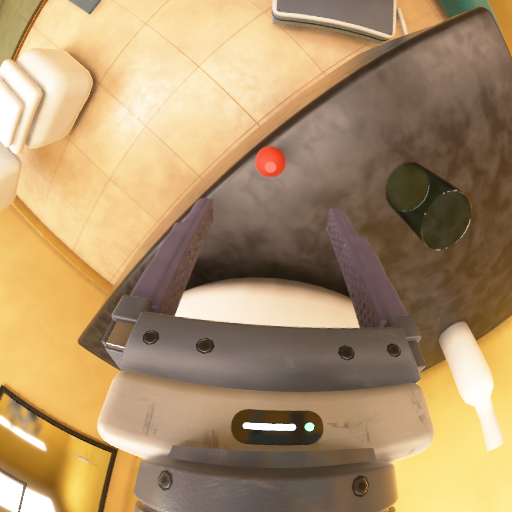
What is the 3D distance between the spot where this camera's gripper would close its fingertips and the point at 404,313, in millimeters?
110

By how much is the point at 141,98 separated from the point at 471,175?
4.781 ft

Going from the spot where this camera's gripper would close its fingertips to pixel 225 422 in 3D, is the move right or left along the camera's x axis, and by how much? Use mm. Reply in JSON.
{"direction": "left", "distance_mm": 17}

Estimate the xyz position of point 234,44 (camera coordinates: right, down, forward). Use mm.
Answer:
(-107, -1056, 870)

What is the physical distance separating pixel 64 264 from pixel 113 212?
2.537 ft

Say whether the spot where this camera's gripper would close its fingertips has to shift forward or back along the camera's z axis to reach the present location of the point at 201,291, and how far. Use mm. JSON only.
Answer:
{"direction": "forward", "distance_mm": 137}

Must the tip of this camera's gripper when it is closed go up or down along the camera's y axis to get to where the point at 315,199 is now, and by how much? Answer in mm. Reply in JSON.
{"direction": "up", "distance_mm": 41}

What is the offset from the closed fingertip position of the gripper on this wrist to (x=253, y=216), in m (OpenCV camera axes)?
(-0.014, -0.021, 0.143)

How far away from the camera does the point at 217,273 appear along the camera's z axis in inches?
14.52

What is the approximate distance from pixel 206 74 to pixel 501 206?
130.0cm

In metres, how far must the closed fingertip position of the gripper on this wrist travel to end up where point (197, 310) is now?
0.169

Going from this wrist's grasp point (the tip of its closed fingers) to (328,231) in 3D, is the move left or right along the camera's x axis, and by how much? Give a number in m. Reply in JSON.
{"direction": "right", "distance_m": 0.040}

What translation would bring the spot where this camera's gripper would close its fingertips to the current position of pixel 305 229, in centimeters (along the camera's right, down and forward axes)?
(5.5, -0.5, 15.0)

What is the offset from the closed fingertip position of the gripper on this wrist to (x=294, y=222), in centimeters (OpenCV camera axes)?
(4.0, -1.4, 14.4)

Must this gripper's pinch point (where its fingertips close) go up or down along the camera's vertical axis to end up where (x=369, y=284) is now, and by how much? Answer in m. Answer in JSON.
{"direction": "down", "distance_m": 0.042}

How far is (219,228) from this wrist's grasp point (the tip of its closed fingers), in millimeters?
167

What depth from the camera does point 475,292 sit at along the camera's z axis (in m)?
0.373

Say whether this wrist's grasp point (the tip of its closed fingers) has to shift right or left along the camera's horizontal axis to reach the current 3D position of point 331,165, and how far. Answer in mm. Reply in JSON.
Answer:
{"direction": "right", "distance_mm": 79}

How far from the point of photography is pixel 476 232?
0.290 m

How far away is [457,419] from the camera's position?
0.397 metres
